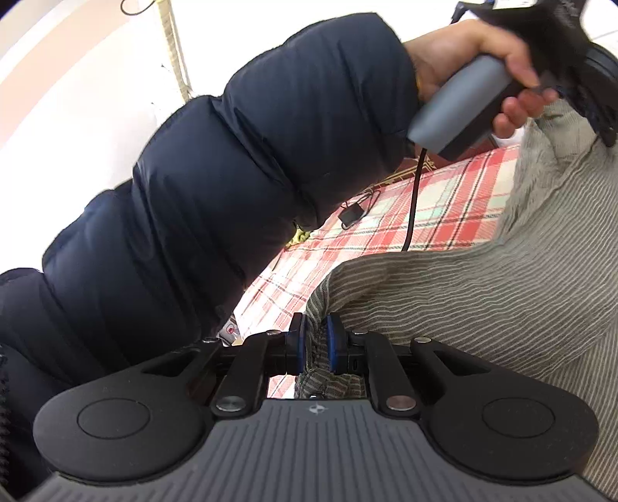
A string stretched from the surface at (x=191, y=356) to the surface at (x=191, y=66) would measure 121.8 cm.
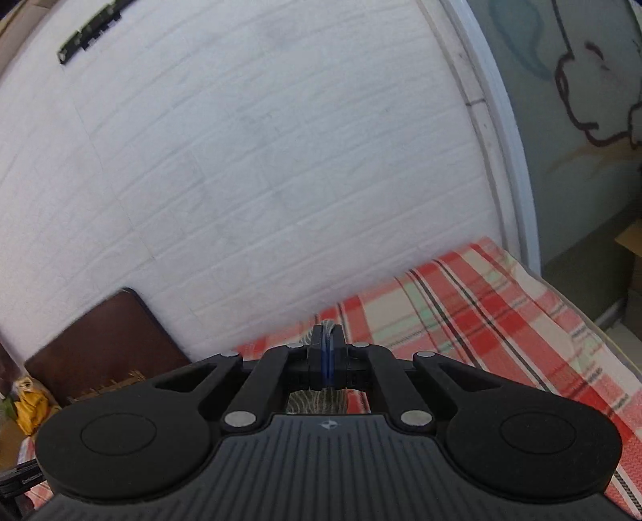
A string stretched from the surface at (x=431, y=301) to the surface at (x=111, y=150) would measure 62.3 cm.
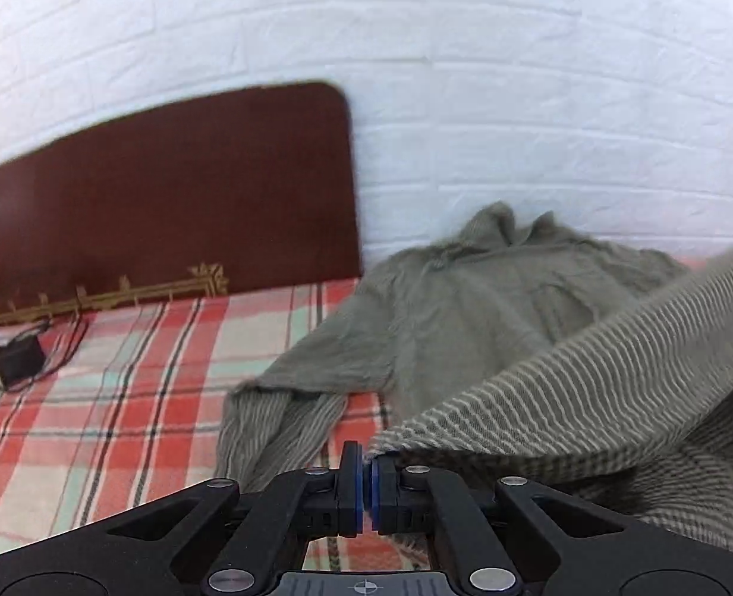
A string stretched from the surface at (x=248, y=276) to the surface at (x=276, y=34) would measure 29.8 cm.
